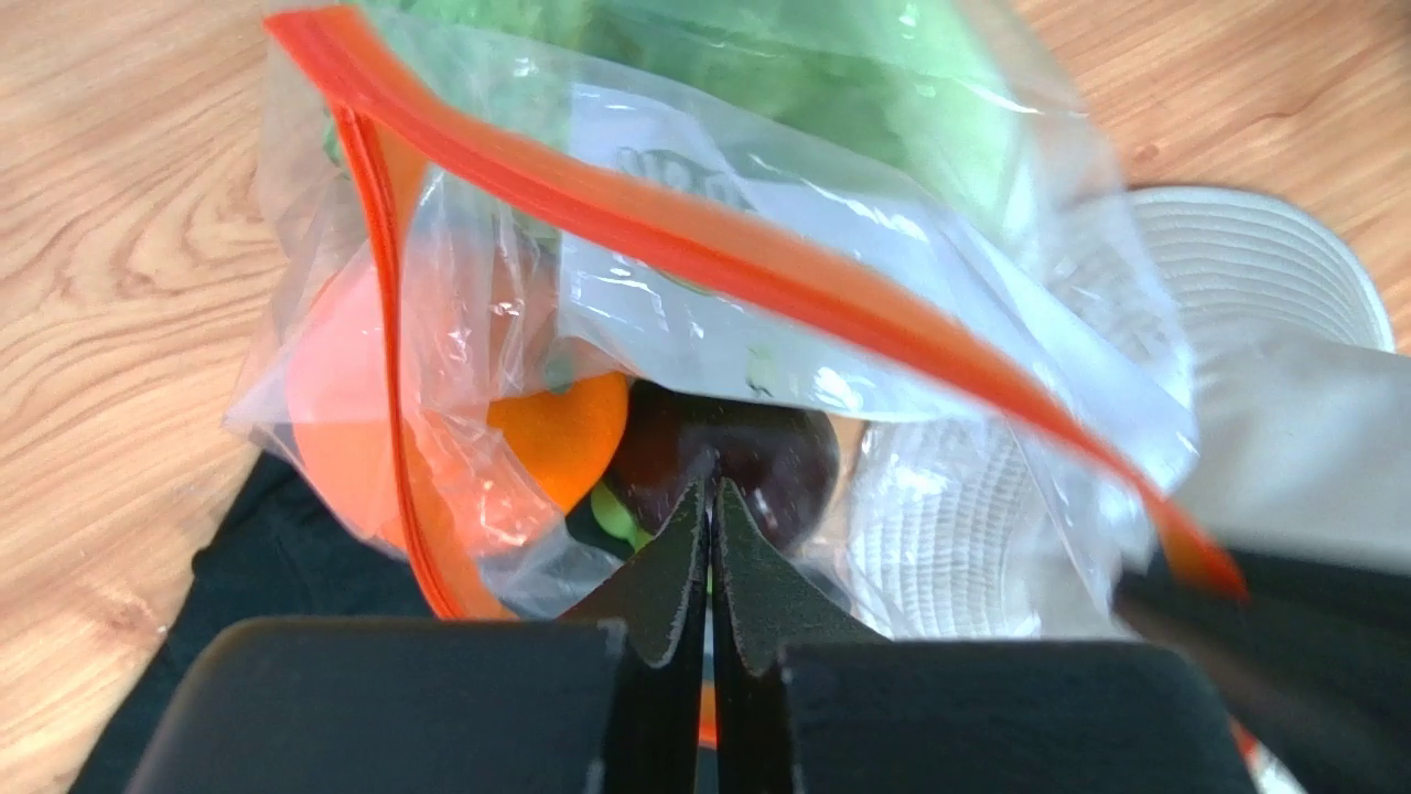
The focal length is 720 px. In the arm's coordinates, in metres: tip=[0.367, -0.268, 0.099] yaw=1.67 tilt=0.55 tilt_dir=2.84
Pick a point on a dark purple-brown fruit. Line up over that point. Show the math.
Dark purple-brown fruit: at (756, 444)
Spot straight below the gripper: (692, 455)
Gap right in the image ≈ 0.014 m
Gap up in the image ≈ 0.002 m
Image right, in the arm's axes = (cos(yaw), sin(yaw)) = (cos(1.67), sin(1.67)) = (-0.099, 0.995)
Image up, in the arm's axes = (-sin(yaw), cos(yaw)) = (-0.995, -0.099)
Move = gap right × image right + gap up × image up = 0.014 × (-0.099, 0.995) + 0.002 × (-0.995, -0.099) = (-0.003, 0.014) m
Goal = tip + move = (0.367, -0.268) + (-0.003, 0.014) = (0.364, -0.254) m
Length of the move = √((-0.003)² + 0.014²) = 0.014 m
Lined up already (within 0.02 m)? 0.014 < 0.02, so yes
